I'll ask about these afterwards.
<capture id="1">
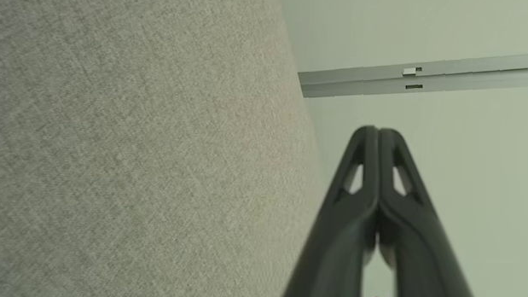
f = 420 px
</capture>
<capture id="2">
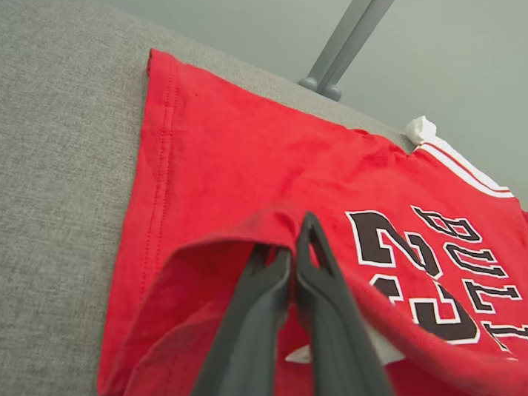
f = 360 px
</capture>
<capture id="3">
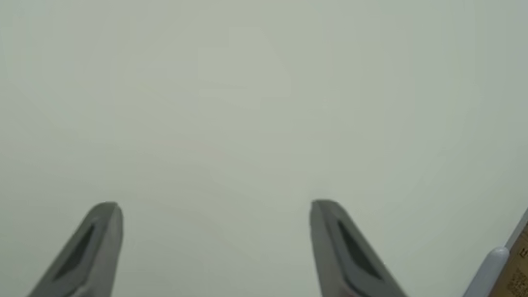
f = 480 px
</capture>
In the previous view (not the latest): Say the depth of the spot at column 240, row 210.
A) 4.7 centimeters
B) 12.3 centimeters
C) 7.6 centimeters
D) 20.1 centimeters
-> D
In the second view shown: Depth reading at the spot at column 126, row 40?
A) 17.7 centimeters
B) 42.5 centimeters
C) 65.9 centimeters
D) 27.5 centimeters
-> D
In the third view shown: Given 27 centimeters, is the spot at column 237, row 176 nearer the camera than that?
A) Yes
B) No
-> B
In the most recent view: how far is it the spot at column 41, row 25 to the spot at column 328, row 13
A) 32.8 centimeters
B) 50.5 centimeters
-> A
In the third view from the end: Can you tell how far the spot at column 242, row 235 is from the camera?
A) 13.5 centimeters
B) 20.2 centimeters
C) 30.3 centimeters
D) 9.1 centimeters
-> C
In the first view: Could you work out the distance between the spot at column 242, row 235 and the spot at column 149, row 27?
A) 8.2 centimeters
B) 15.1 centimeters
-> B
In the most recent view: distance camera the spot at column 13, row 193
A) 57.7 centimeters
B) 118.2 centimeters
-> A
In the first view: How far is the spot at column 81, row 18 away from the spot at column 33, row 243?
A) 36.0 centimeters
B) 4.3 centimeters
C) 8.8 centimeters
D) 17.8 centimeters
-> C
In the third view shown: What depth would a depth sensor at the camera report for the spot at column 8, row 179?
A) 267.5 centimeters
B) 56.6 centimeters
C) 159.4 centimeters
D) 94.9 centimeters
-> B
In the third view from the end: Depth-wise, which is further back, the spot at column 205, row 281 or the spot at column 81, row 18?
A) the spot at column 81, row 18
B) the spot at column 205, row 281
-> B
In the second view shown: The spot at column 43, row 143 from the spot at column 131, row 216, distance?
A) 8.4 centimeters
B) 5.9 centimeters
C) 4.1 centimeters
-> B
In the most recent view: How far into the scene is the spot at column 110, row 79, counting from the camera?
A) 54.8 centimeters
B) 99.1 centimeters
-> A
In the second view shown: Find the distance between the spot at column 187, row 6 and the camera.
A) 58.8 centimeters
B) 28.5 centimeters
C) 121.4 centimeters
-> A
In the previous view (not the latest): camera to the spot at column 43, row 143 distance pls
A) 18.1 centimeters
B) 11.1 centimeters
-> A
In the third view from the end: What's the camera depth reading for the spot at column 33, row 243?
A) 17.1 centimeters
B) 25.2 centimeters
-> A
